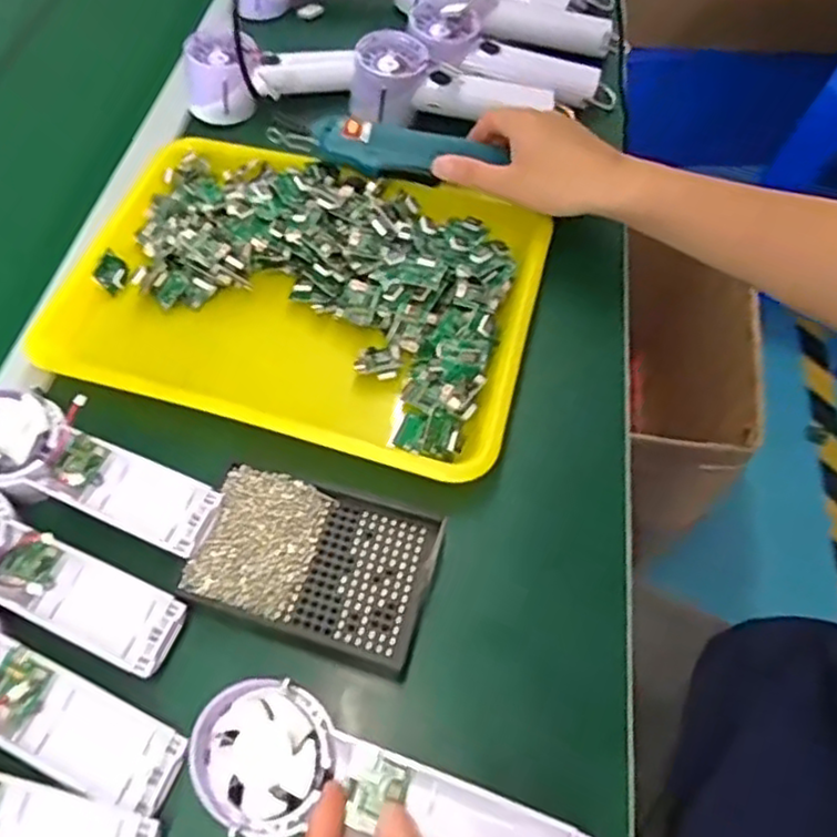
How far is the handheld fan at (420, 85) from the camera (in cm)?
63.9
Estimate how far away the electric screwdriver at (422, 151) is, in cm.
55.8
